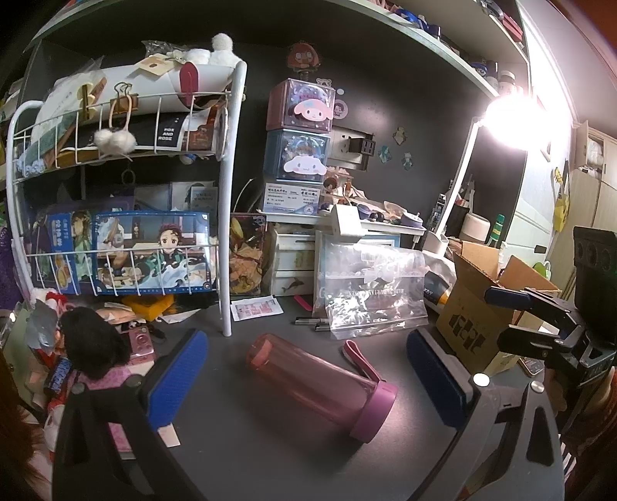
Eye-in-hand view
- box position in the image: column 478, row 308
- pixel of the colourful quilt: not in this picture
